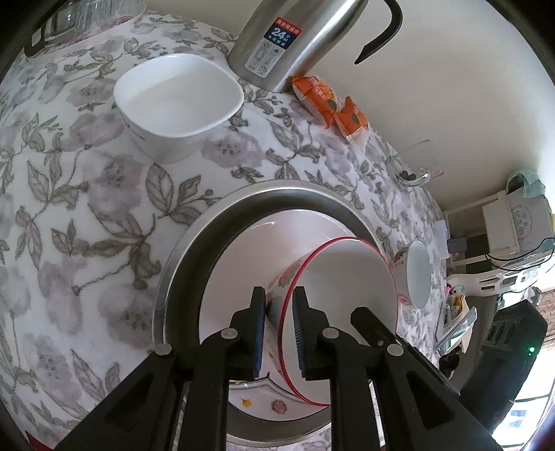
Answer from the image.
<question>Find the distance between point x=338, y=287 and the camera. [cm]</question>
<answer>Its depth is about 16.7 cm.</answer>
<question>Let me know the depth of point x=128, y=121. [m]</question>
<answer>I'd estimate 0.113 m.</answer>
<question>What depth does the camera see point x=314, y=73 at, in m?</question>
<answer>Close to 0.349 m.</answer>
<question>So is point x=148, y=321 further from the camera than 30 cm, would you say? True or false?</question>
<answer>false</answer>
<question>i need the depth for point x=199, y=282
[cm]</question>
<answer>About 11.9 cm.</answer>
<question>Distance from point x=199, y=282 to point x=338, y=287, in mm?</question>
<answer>Straight line: 109 mm.</answer>
